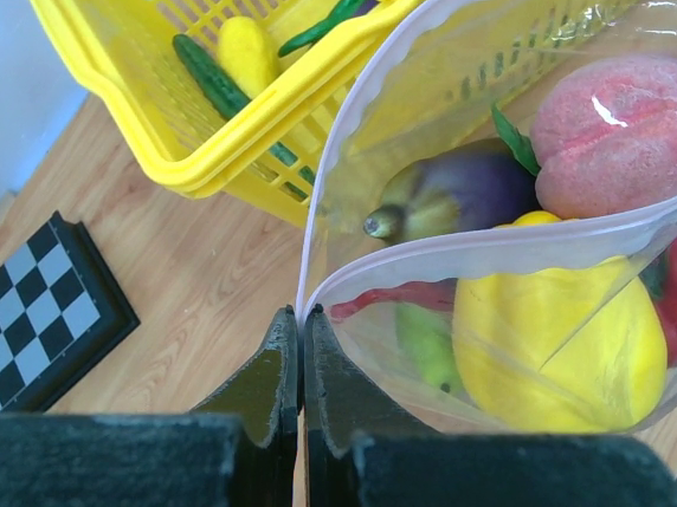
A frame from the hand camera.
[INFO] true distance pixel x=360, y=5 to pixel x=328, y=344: 46.8 cm
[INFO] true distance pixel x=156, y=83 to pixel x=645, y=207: 29.8 cm
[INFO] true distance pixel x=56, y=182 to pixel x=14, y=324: 18.6 cm
